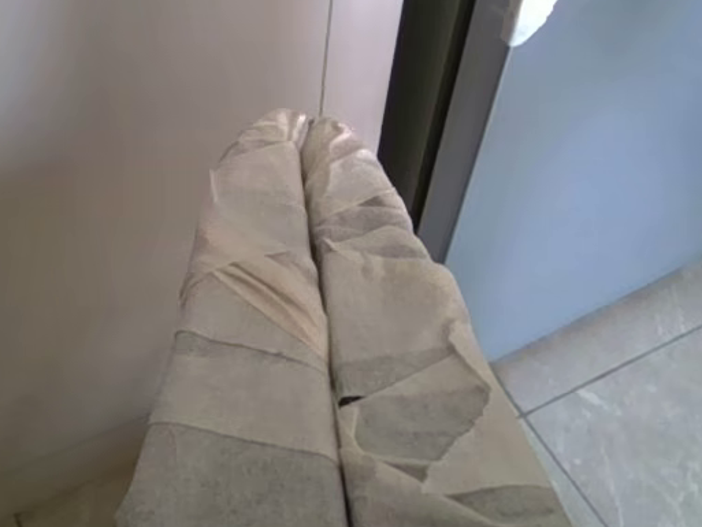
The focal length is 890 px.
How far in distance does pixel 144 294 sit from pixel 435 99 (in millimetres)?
316

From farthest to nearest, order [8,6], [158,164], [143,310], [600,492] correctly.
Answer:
[600,492] > [143,310] > [158,164] > [8,6]

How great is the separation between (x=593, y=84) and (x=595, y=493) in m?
0.544

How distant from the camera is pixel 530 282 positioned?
3.414ft

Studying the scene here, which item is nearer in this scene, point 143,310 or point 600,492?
point 143,310

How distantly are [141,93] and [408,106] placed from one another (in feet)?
0.899

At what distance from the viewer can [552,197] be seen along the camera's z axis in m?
0.909

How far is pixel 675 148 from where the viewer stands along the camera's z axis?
0.977 metres

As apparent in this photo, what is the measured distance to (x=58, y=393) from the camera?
885mm

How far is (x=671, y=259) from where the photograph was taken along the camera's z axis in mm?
1233

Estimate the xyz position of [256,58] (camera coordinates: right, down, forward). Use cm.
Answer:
(-7.4, -15.4, 66.5)

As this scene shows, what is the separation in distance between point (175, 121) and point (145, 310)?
9.50 inches

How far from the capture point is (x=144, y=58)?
0.607 metres

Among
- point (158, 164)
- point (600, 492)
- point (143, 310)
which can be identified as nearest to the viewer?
point (158, 164)

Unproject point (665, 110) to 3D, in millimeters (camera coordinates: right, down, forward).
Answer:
(288, -147, 897)

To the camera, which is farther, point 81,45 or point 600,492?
point 600,492

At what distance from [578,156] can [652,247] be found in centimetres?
33.5

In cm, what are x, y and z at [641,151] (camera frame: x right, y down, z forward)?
(27.5, -11.3, 93.2)

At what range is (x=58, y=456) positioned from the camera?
980mm

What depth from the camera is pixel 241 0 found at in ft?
2.015

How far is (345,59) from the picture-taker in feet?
2.373

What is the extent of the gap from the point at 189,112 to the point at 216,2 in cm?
10.0
